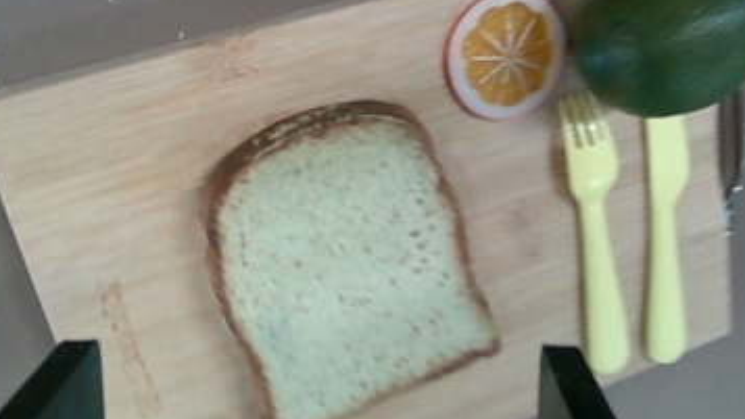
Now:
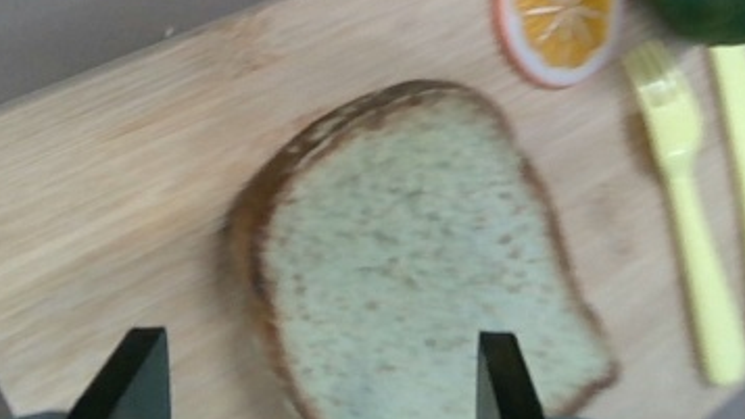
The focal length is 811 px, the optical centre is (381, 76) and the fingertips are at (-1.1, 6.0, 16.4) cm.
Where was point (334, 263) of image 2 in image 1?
[272, 230]
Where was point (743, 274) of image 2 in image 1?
[642, 289]
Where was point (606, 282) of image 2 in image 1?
[510, 275]
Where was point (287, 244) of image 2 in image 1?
[237, 211]
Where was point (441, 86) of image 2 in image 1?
[381, 111]
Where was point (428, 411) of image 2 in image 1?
[331, 345]
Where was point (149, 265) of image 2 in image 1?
[140, 205]
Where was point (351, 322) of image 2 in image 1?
[279, 273]
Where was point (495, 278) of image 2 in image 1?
[402, 260]
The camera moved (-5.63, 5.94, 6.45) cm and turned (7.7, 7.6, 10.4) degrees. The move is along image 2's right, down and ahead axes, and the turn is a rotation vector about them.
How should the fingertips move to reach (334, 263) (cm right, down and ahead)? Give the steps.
Match in image 1: (272, 230)
Lens distortion: small
Without the rotation = (272, 230) rotated by (-7.7, -7.6, -10.4) degrees = (196, 380)
Shift in x = 196 − 334 = -138 px
Pixels from centre = 196 − 381 = -185 px
Depth = (focal length × move right − pixels from centre × move ahead) / shift = (811 × (-5.63) − (-185) × 6.45) / (-138) = (-4565.93 − (-1193.25)) / (-138) = -3372.68 / (-138) = 24.4 cm
Right of the camera = (x − centre x) × depth / focal length = (334 − 381) × 24.4 / 811 = -1.4 cm
Down from the camera = (y − centre y) × depth / focal length = (263 − 76) × 24.4 / 811 = 5.6 cm
From the fingertips = (right, down, depth) − fingertips = (-1.4, 5.6, 24.4) − (-1.1, 6.0, 16.4) = (-0.3, -0.4, 8.0) cm
Between the fingers? no
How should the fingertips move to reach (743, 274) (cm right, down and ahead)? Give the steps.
Match in image 1: (642, 289)
Lens distortion: small
Without the rotation = (642, 289) rotated by (-7.7, -7.6, -10.4) degrees = (580, 357)
Shift in x = 580 − 743 = -163 px
Pixels from centre = 580 − 381 = 199 px
Depth = (focal length × move right − pixels from centre × move ahead) / shift = (811 × (-5.63) − 199 × 6.45) / (-163) = (-4565.93 − 1283.55) / (-163) = -5849.48 / (-163) = 35.9 cm
Right of the camera ≈ 16.2 cm
Down from the camera ≈ 8.8 cm
From the fingertips = (right, down, depth) − fingertips = (16.2, 8.8, 35.9) − (-1.1, 6.0, 16.4) = (17.3, 2.8, 19.5) cm
Between the fingers? no
